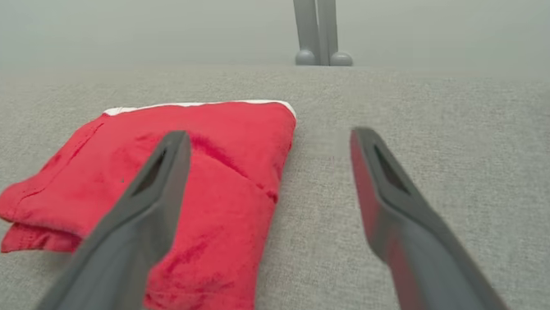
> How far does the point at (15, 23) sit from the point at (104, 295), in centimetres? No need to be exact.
Around 114 cm.
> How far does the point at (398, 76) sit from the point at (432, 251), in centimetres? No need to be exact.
Around 35 cm.
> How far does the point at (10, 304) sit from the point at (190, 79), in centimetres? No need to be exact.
Around 28 cm.
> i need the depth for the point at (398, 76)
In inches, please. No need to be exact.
Roughly 16 in from the viewpoint.
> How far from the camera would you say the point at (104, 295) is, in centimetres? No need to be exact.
Estimated at 6 cm.
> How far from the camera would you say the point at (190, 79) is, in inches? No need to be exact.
Somewhere near 18 in.
